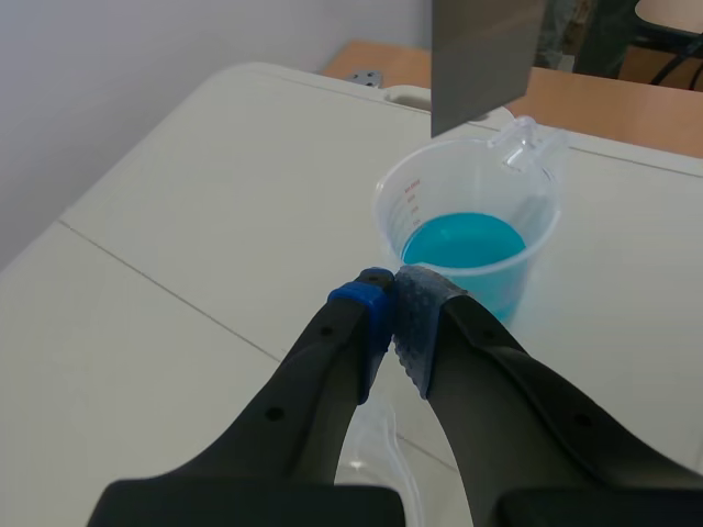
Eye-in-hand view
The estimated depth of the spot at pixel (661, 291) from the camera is 26.0 cm.
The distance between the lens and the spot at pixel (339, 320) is 9.0 cm.
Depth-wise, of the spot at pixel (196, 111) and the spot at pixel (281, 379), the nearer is the spot at pixel (281, 379).
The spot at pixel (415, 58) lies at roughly 87.5 cm from the camera.
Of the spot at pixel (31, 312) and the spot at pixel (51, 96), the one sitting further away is the spot at pixel (51, 96).
